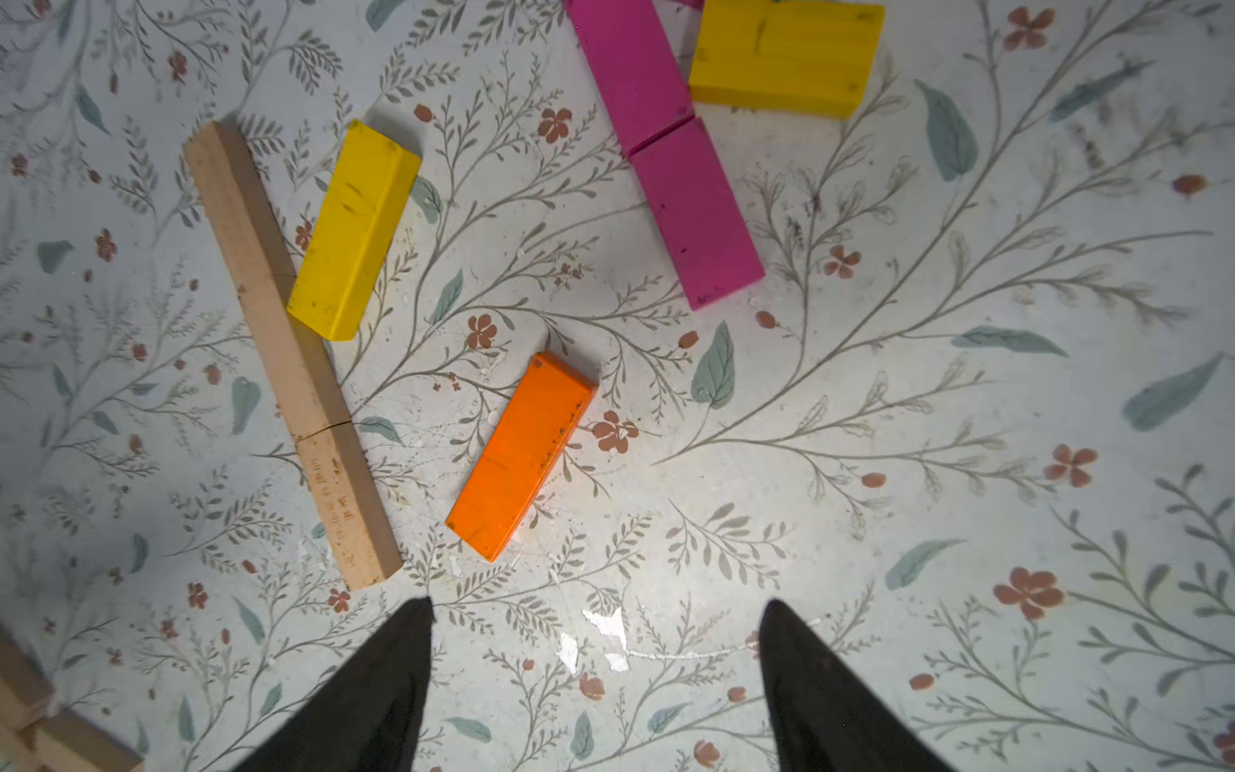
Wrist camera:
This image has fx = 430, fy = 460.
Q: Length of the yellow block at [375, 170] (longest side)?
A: About 9.0 centimeters, I think.
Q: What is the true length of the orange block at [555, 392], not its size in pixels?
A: close to 9.2 centimeters
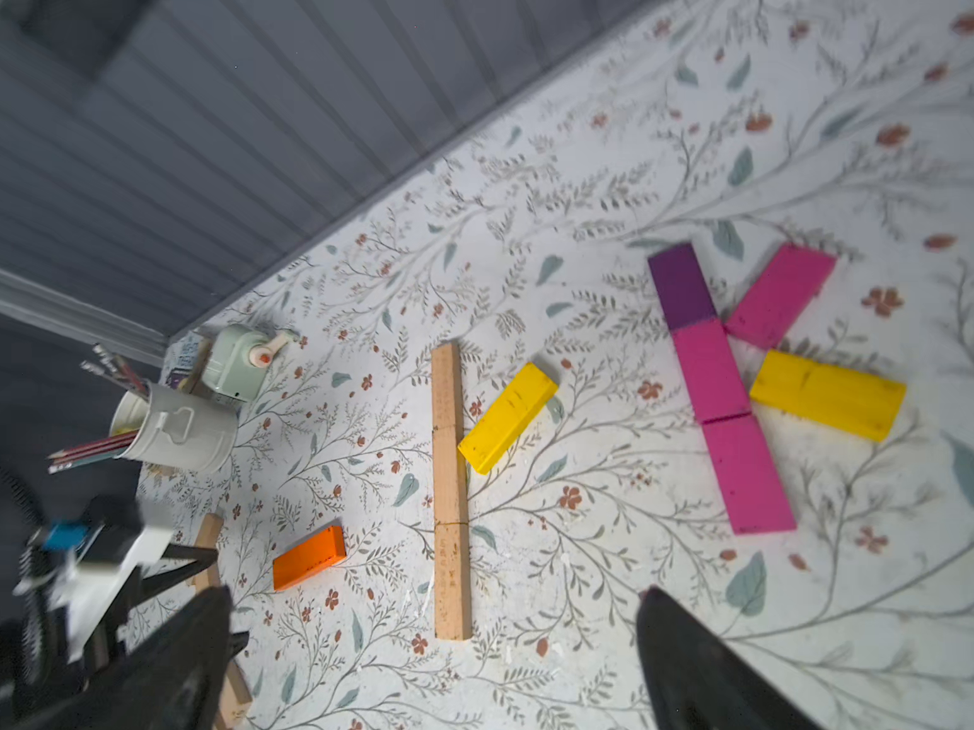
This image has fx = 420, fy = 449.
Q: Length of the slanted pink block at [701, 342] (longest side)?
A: About 6.0 centimeters, I think.
